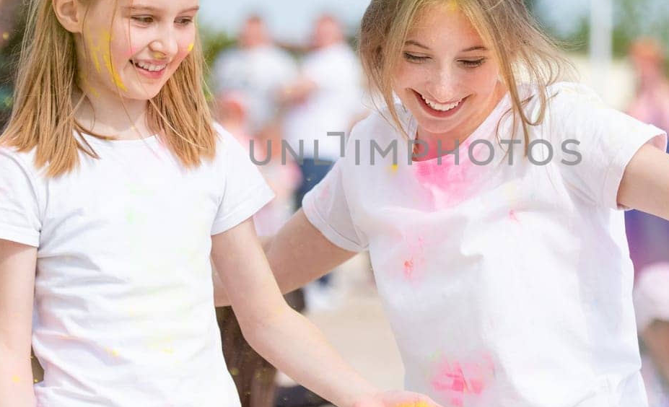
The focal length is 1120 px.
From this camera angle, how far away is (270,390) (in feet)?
6.80

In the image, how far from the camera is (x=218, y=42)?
2.86 metres

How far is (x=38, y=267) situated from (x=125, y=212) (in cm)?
12

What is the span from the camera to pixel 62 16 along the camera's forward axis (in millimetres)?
1447

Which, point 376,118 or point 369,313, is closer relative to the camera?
point 376,118

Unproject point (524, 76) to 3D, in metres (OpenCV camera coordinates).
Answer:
(0.26, -0.17, 1.50)

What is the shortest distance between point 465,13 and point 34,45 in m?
0.56

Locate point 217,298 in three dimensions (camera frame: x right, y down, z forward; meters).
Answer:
(-0.16, 0.13, 1.60)

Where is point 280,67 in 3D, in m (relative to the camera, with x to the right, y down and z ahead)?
(-0.21, -0.54, 4.42)

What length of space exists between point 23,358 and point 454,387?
1.73 ft

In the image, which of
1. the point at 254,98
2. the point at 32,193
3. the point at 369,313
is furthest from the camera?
the point at 254,98

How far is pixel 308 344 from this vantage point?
1.48 meters

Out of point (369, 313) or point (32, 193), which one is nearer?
point (32, 193)

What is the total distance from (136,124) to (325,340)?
0.38 m

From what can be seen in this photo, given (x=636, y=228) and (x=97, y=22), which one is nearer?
(x=97, y=22)

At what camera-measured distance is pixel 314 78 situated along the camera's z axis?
13.0 feet

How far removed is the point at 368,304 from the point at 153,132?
50.8 inches

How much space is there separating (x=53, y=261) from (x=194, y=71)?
0.33 metres

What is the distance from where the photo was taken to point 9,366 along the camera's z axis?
1.32 meters

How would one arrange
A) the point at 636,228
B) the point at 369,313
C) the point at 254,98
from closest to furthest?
1. the point at 369,313
2. the point at 254,98
3. the point at 636,228

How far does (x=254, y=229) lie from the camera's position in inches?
60.4

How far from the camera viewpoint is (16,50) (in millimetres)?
2154

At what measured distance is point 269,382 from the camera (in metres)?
2.05
